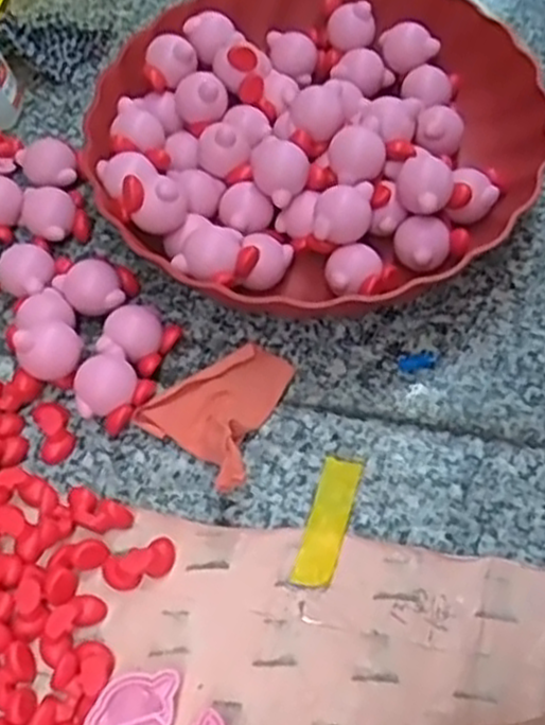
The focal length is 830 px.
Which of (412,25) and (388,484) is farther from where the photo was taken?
(412,25)

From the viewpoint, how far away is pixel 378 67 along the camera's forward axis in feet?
1.656

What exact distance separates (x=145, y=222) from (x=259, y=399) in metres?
0.108

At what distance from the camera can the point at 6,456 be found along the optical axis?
396mm

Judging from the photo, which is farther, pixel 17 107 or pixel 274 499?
pixel 17 107

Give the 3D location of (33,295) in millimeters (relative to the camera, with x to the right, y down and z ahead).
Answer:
(-125, -35, 437)

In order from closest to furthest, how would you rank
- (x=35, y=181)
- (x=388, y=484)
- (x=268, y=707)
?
(x=268, y=707) → (x=388, y=484) → (x=35, y=181)

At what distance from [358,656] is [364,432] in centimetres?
10.4

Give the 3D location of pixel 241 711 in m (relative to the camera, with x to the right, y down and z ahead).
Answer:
(-0.012, 0.139, 0.329)

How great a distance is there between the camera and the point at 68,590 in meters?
0.353

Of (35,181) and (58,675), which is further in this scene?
(35,181)

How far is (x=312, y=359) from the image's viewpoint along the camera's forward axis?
16.79 inches

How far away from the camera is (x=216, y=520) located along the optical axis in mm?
378

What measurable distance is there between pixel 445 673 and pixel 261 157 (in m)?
0.270

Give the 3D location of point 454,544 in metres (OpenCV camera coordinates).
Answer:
(0.080, 0.080, 0.363)

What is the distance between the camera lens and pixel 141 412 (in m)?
0.402

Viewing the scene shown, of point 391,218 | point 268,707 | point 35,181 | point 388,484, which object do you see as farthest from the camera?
point 35,181

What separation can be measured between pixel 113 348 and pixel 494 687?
23.0cm

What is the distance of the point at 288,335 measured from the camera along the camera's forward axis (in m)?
0.435

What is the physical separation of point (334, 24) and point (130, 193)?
19.4 centimetres

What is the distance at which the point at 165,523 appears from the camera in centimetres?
37.4

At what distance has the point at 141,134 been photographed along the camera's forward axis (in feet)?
1.506

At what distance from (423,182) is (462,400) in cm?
11.2
